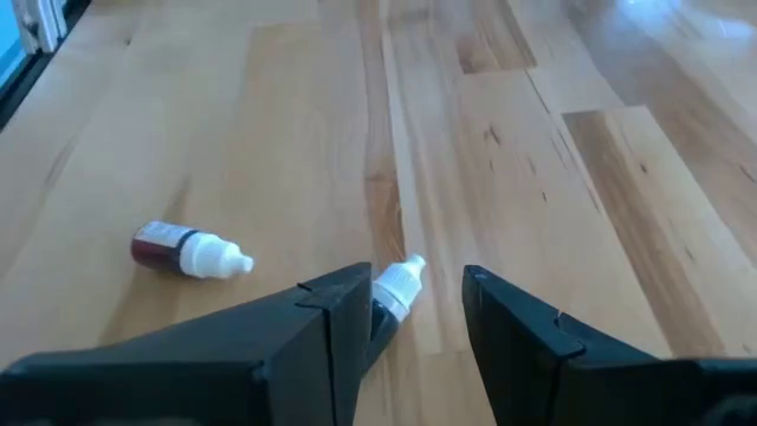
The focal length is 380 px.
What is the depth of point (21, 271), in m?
0.17
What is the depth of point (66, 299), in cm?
15.9
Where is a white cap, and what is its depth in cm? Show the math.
Location: (398, 285)
Edges: (387, 268), (416, 295)
Apparent span = √((416 − 387)² + (295 − 268)²) = 40 px
True span ≈ 1.4 cm
Depth = focal length × true span / apparent span = 380 × 1.4 / 40 = 13.3 cm
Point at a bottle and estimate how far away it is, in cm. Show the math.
Location: (178, 249)
Edges: (133, 240), (253, 264)
Apparent span = √((253 − 133)² + (264 − 240)²) = 122 px
True span ≈ 4.9 cm
Depth = focal length × true span / apparent span = 380 × 4.9 / 122 = 15.3 cm
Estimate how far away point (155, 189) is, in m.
0.19
